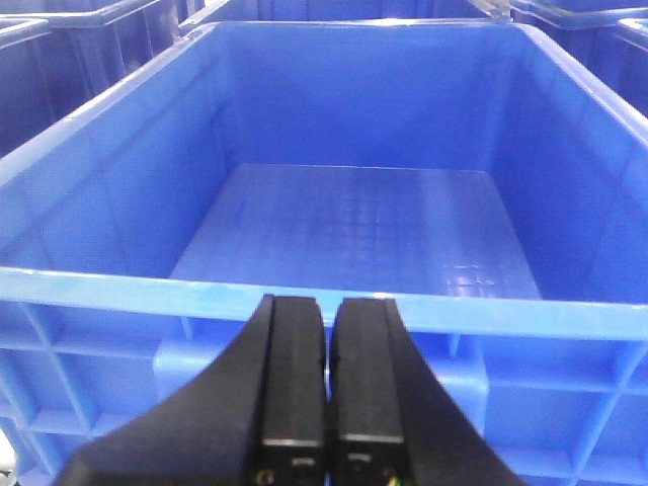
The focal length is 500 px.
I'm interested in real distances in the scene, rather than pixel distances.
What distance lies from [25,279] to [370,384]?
0.460 ft

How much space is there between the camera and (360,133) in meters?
0.552

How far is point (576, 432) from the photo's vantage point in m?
0.183

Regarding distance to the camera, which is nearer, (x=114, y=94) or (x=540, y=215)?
(x=114, y=94)

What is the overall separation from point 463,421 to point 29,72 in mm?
643

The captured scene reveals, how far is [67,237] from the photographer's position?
27.0 centimetres

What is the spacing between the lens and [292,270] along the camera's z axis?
419 millimetres

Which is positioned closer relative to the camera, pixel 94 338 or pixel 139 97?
pixel 94 338

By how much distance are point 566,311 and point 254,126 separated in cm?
45.2

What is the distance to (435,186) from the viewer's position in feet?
1.745

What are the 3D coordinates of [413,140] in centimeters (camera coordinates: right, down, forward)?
(11.0, -8.8, 54.8)

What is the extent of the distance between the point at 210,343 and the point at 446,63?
0.423 meters

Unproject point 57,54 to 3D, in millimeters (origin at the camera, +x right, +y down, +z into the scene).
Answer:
(-310, -203, 612)

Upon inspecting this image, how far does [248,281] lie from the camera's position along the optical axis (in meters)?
0.408

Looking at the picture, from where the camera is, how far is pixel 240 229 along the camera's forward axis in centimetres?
47.4

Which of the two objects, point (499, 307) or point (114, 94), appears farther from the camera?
point (114, 94)

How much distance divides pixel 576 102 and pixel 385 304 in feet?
0.955

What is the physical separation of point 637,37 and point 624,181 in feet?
1.048

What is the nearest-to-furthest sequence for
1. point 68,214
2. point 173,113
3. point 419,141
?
point 68,214 < point 173,113 < point 419,141

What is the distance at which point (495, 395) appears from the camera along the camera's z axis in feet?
0.568

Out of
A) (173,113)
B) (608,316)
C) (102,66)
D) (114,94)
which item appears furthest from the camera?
(102,66)

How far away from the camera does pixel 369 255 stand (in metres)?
0.435

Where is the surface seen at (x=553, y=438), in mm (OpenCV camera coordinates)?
(89, 81, 187)
